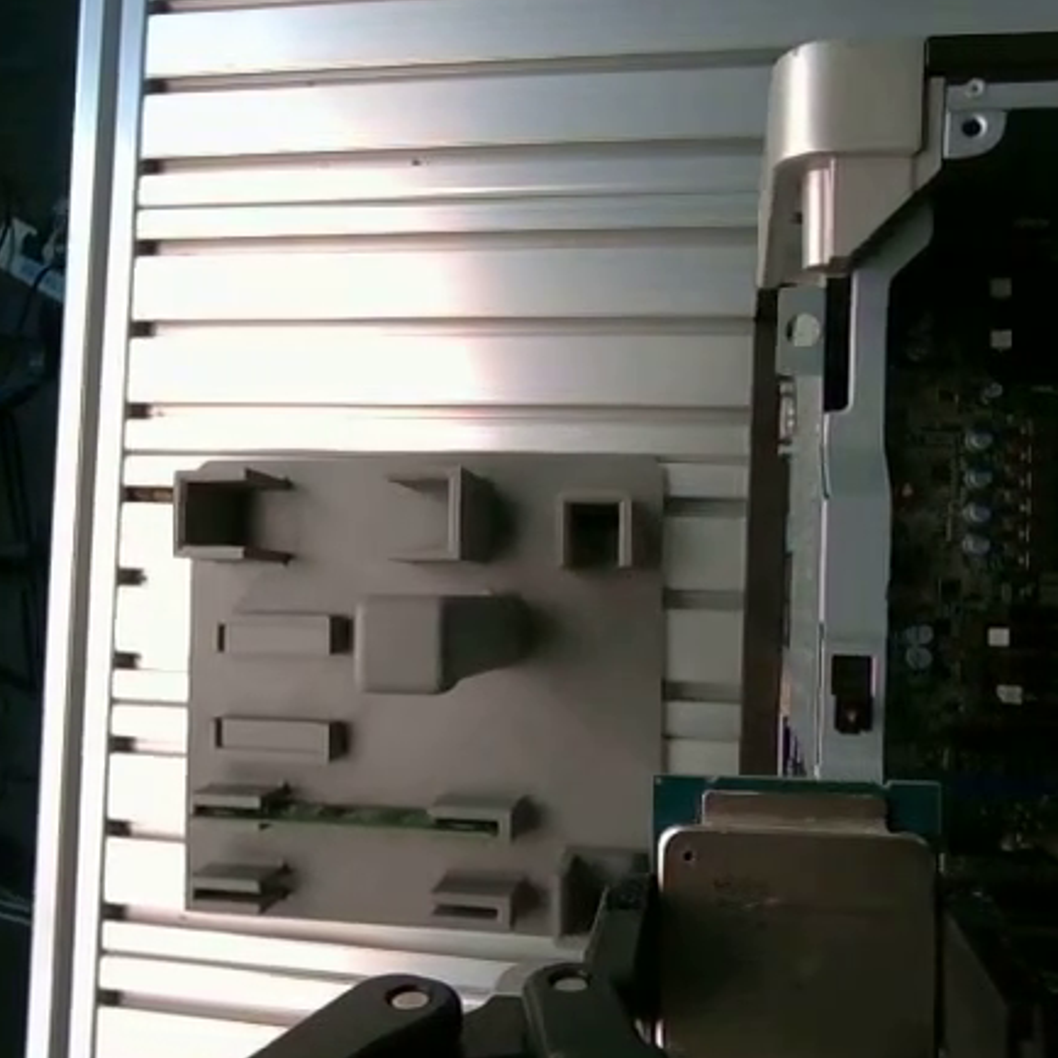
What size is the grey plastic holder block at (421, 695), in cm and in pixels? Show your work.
True span: about 21.3 cm
Opposite edges: (191, 695), (661, 695)
Apparent span = 661 - 191 = 470 px
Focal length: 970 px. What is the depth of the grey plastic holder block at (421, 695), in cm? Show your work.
Depth = focal length * true span / apparent span = 970 * 21.3 / 470 = 44.0 cm
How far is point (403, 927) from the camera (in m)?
0.42
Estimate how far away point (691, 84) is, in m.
0.42
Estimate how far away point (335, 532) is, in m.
0.43
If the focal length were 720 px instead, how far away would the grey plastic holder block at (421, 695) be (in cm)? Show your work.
Depth = focal length * true span / apparent span = 720 * 21.3 / 470 = 32.6 cm
